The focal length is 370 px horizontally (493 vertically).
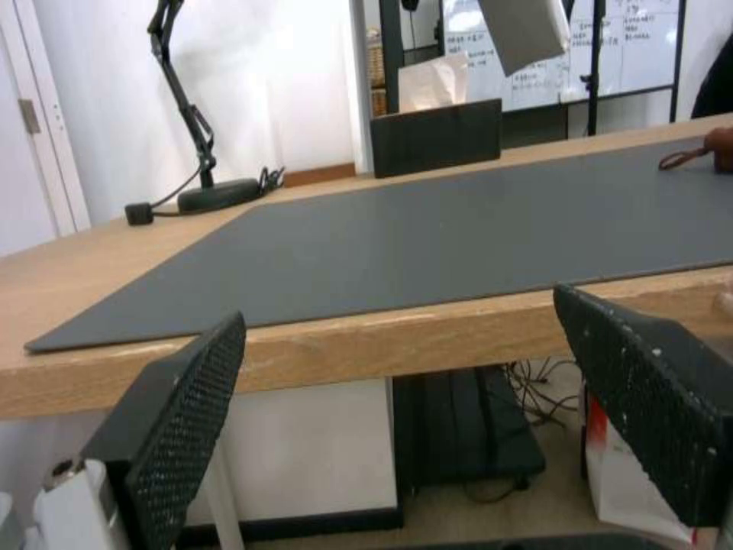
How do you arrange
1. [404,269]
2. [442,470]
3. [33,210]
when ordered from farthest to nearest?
[442,470], [33,210], [404,269]

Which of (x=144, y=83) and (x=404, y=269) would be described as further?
(x=144, y=83)

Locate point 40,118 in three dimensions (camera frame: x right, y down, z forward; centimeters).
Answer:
(-59.7, -22.1, 67.7)

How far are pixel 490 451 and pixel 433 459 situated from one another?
0.559ft

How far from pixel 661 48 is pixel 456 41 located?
1.080 m

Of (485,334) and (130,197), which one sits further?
(130,197)

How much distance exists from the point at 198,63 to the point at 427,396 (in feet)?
3.332

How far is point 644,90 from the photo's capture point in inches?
80.04

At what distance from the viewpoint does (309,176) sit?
835 millimetres

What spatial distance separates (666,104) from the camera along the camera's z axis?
2.042 m

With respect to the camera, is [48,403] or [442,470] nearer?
[48,403]

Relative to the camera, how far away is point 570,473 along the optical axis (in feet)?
3.500

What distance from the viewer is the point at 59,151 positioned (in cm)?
71.1

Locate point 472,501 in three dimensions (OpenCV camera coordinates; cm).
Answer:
(30.8, 48.3, 108.2)

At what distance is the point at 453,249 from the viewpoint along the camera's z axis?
26.5 cm

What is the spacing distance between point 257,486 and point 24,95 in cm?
85.3

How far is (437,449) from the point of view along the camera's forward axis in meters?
1.156

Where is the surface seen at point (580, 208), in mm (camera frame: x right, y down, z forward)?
(181, -45, 312)

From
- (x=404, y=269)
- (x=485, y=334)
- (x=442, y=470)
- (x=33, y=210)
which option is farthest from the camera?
(x=442, y=470)

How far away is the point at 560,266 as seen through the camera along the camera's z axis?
0.701ft

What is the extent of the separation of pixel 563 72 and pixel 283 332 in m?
2.397

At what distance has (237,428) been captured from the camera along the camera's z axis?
1.030m

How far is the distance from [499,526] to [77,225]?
3.763 feet
